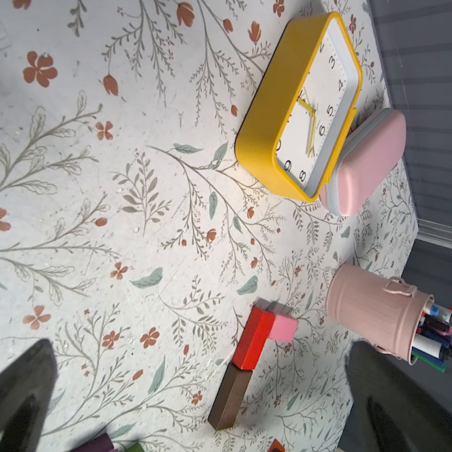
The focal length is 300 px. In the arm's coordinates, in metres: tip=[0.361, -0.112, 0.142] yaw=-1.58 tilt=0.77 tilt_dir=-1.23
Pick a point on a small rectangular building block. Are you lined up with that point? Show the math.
Small rectangular building block: at (237, 377)
Going straight down, the gripper lands at: (70, 240)
Gap right in the image ≈ 0.147 m
Gap up in the image ≈ -0.182 m
Image right, in the arm's axes = (cos(yaw), sin(yaw)) = (cos(-1.58), sin(-1.58)) = (-0.009, -1.000)
Image up, in the arm's axes = (-sin(yaw), cos(yaw)) = (1.000, -0.009)
Move = gap right · image right + gap up · image up = 0.147 · (-0.009, -1.000) + (-0.182) · (1.000, -0.009) = (-0.183, -0.145) m
Goal = tip + move = (0.361, -0.112) + (-0.183, -0.145) = (0.178, -0.257) m
Length of the move = √((-0.183)² + (-0.145)²) = 0.233 m
Lined up (within 0.02 m)? 0.233 ≥ 0.02, so no
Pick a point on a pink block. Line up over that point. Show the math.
Pink block: at (284, 326)
Going straight down, the gripper lands at: (70, 240)
Gap right in the image ≈ 0.223 m
Gap up in the image ≈ -0.159 m
Image right, in the arm's axes = (cos(yaw), sin(yaw)) = (cos(-1.58), sin(-1.58)) = (-0.009, -1.000)
Image up, in the arm's axes = (-sin(yaw), cos(yaw)) = (1.000, -0.009)
Move = gap right · image right + gap up · image up = 0.223 · (-0.009, -1.000) + (-0.159) · (1.000, -0.009) = (-0.161, -0.222) m
Goal = tip + move = (0.361, -0.112) + (-0.161, -0.222) = (0.200, -0.334) m
Length of the move = √((-0.161)² + (-0.222)²) = 0.274 m
Lined up before moving (within 0.02 m)? 0.274 ≥ 0.02, so no
